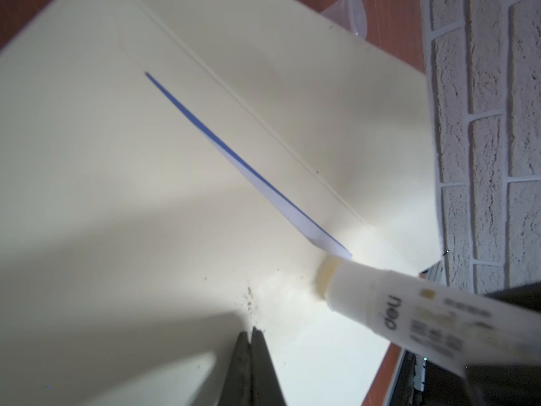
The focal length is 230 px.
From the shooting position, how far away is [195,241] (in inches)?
3.13

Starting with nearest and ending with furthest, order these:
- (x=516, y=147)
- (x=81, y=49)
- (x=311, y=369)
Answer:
(x=81, y=49), (x=311, y=369), (x=516, y=147)

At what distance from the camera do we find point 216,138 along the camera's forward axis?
87 mm

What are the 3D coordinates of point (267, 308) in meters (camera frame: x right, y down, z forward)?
(-0.002, 0.045, 0.103)

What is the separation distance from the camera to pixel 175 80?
77mm

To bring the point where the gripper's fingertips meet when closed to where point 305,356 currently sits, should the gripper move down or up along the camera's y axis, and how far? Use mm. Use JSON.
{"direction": "down", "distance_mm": 23}

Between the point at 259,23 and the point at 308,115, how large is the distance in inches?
1.74

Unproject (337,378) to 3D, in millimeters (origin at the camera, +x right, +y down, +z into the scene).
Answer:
(42, 104, 144)

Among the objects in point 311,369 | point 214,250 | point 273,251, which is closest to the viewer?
point 214,250

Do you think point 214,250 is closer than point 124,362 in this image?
No

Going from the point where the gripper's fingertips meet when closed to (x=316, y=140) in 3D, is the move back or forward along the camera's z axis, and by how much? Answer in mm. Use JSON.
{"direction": "forward", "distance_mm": 36}

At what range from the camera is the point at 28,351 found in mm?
48

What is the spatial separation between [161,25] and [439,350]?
0.133 metres

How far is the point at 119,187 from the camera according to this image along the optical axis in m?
0.064

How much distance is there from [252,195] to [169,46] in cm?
5.7

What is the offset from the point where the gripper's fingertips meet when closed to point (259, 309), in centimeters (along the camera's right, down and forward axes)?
(0.4, -1.0, 0.8)

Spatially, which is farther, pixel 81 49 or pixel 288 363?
pixel 288 363

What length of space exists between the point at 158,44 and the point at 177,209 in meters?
0.050

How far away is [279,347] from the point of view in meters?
0.108

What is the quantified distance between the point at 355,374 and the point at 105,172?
190 mm

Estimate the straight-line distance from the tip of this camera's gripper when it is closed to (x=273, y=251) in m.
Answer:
0.037

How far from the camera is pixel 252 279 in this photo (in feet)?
0.318

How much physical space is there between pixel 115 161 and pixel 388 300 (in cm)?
10.5

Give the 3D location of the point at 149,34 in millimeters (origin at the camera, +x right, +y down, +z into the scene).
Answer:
(-39, -50, 71)

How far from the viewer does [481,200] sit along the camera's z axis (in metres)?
0.481

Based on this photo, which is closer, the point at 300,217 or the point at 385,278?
the point at 385,278

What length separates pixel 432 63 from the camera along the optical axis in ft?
1.534
